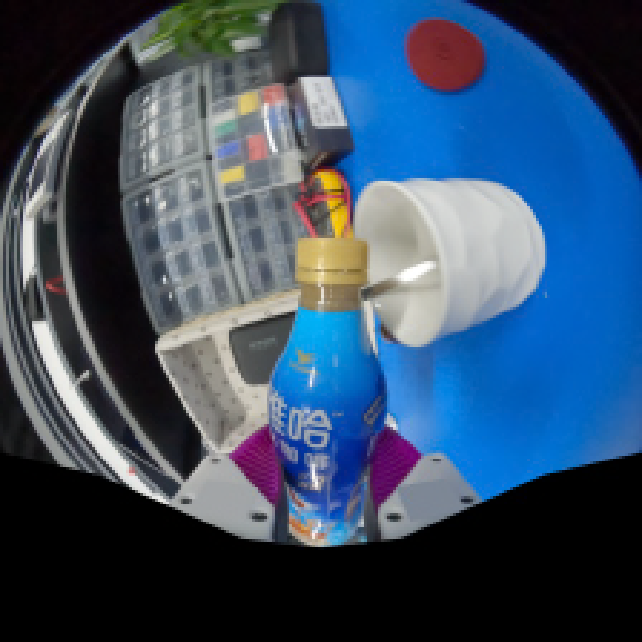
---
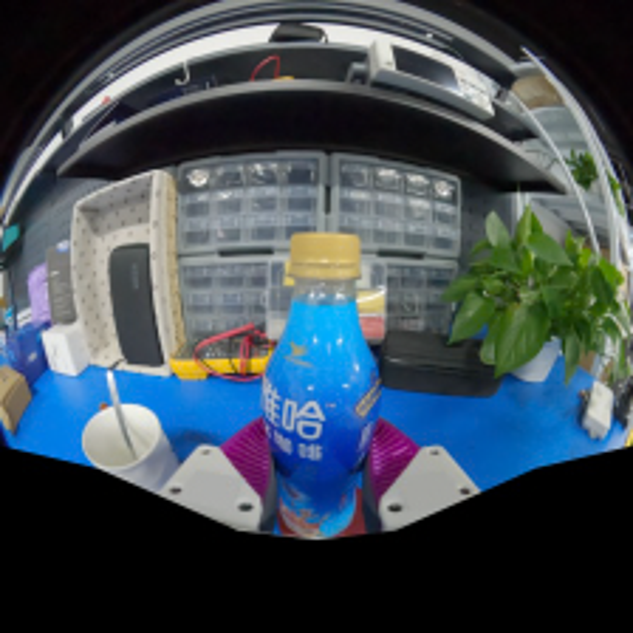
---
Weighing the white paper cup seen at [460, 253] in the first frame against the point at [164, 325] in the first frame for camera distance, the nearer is the white paper cup seen at [460, 253] in the first frame.
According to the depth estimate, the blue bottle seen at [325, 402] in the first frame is 3.4 in from the camera.
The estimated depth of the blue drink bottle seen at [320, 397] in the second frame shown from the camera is 3.3 in.
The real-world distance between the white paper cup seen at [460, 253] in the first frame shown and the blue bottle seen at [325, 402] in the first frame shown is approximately 2.9 in.
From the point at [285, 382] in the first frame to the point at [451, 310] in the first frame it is 2.7 in.
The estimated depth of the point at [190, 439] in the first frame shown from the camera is 19.7 in.
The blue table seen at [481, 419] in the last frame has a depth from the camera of 10.6 in.
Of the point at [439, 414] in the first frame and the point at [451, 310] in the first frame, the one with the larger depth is the point at [439, 414] in the first frame.
